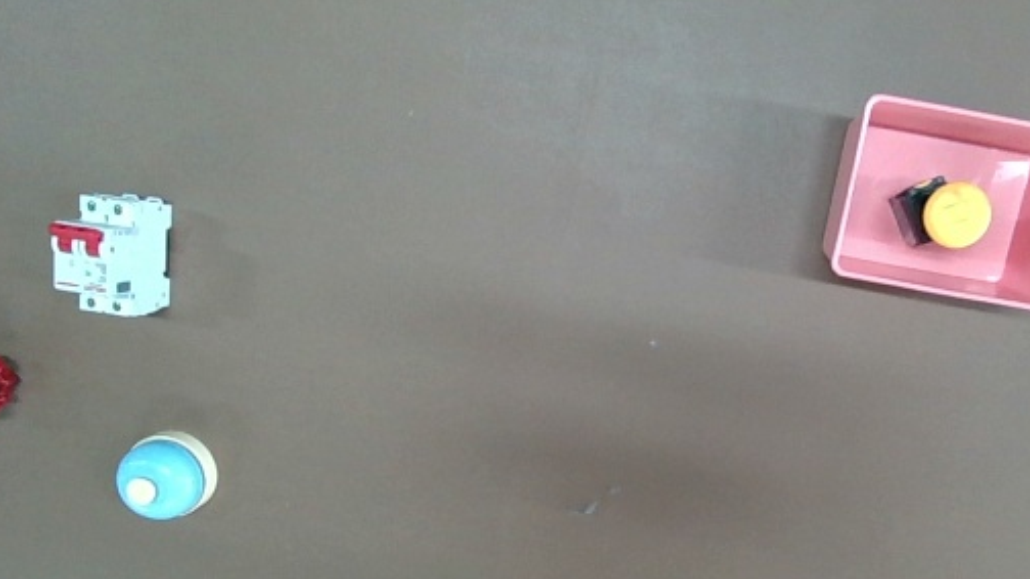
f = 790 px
**Question:** the yellow button seen at column 957, row 211, width
Report lengths in mm.
**Answer:** 40

